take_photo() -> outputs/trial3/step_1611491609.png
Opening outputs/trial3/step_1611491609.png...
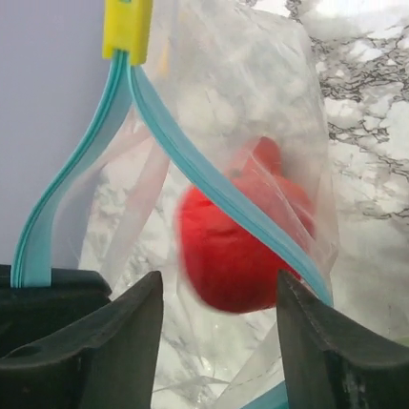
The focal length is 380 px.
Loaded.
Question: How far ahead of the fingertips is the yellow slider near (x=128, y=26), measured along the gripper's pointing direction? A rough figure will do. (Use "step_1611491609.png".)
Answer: Approximately 3 centimeters.

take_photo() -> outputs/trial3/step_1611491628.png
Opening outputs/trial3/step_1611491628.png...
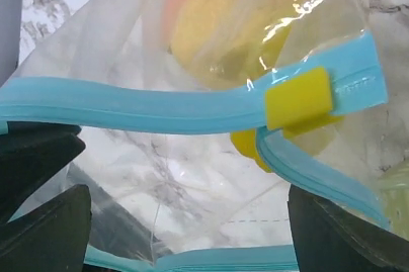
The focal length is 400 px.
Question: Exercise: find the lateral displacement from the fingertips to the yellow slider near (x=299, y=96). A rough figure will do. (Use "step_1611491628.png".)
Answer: That's 3 centimeters right.

